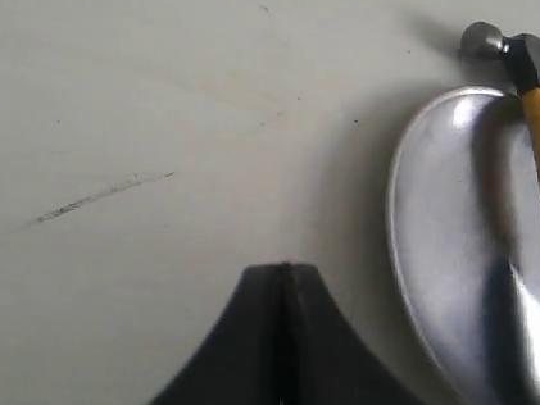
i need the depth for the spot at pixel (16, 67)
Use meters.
roughly 0.265m
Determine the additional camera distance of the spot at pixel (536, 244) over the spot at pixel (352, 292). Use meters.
roughly 0.067m
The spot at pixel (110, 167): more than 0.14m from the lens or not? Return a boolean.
true
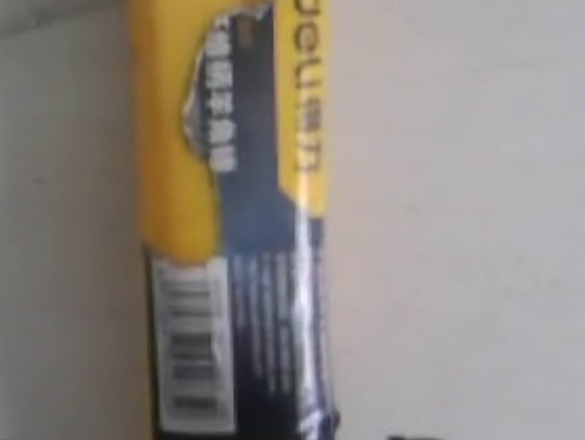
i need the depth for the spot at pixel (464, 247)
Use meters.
roughly 0.151m
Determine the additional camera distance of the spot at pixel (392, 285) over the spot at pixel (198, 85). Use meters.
roughly 0.029m
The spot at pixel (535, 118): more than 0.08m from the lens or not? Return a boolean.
true
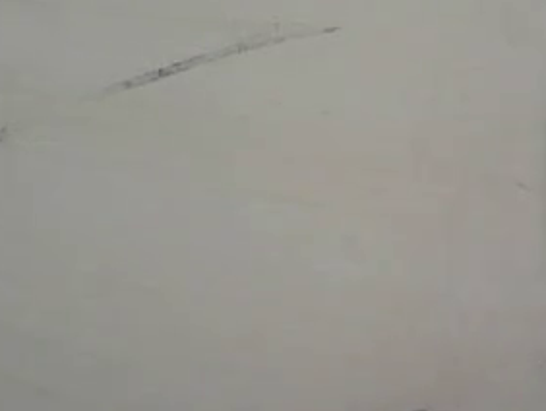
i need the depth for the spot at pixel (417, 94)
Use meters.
roughly 0.274m
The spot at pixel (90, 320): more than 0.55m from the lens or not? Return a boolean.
false
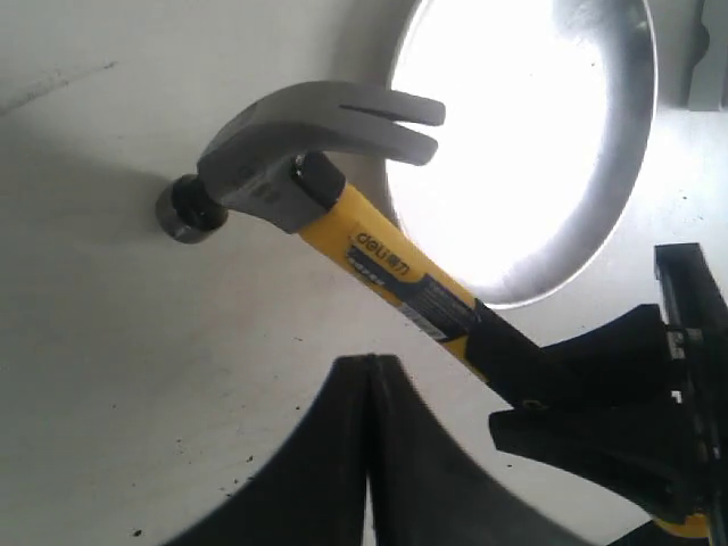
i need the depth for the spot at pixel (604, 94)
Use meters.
roughly 0.328m
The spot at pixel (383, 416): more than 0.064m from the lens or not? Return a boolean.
true
